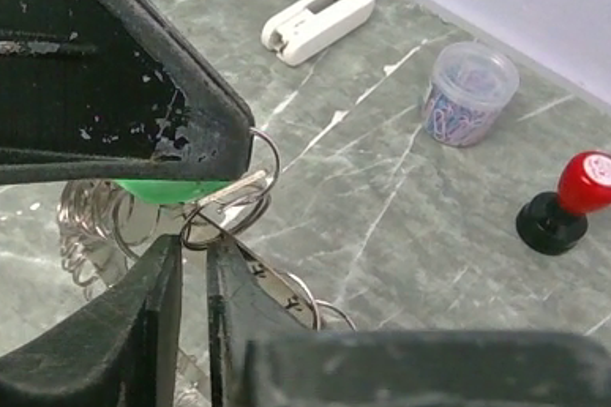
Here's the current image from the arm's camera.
Operator: Operator question: is the red-capped knob located at (594, 179) to the gripper's left in this view?
Robot: no
Operator: Operator question: is the white stapler located at (303, 29) to the gripper's left in this view?
Robot: no
Operator: Still short of the red-capped knob located at (594, 179) after the jaws advance 20 cm straight ahead?
Robot: no
Operator: How far ahead of the fingertips is the white stapler located at (303, 29), measured along the gripper's pointing direction?
Robot: about 32.5 cm
